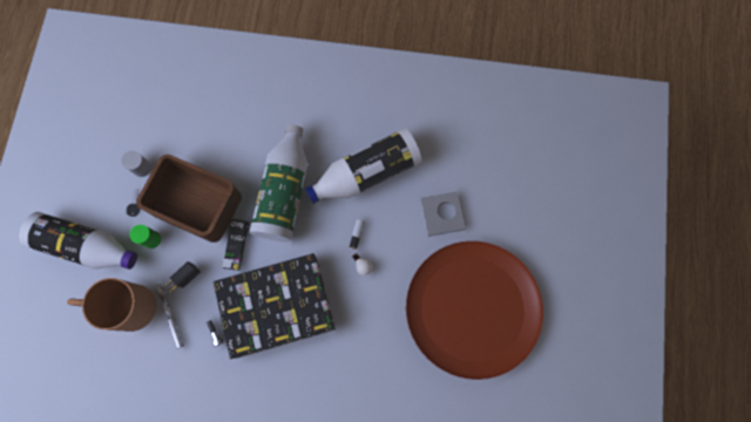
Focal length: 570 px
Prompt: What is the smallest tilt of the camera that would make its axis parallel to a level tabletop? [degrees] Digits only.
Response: 76

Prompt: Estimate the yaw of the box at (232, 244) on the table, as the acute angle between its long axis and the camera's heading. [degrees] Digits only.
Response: 9

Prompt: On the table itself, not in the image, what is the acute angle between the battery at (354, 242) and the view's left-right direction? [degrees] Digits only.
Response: 75

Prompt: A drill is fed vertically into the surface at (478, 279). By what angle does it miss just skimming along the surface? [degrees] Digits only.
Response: 90

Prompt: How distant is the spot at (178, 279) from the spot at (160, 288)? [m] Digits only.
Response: 0.049

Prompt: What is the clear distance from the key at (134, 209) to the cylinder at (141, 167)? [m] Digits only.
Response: 0.022

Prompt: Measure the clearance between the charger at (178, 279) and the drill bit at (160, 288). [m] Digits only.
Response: 0.010

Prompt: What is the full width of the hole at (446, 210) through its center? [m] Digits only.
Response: 0.033

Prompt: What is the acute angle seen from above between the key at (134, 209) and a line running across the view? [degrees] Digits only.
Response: 85

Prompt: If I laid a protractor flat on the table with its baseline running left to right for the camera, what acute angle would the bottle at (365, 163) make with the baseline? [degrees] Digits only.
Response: 27

